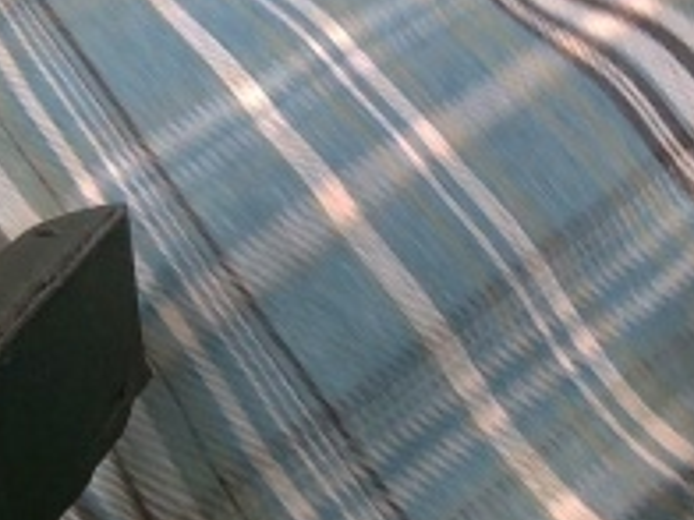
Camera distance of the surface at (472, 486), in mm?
The distance between the lens and the surface at (472, 486) is 106 mm.
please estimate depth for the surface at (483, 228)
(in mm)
The distance from the camera to the surface at (483, 228) is 111 mm.
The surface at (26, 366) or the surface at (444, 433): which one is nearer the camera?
Of the surface at (26, 366) and the surface at (444, 433), the camera is closer to the surface at (26, 366).
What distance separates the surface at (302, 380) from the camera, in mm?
As far as I can tell, the surface at (302, 380) is 107 mm from the camera.
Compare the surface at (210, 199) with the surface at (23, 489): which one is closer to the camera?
From the camera's viewpoint, the closer of the surface at (210, 199) and the surface at (23, 489) is the surface at (23, 489).
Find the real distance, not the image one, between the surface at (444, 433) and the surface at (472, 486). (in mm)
A straight line from the surface at (444, 433) to the surface at (472, 486) would be 8 mm long.
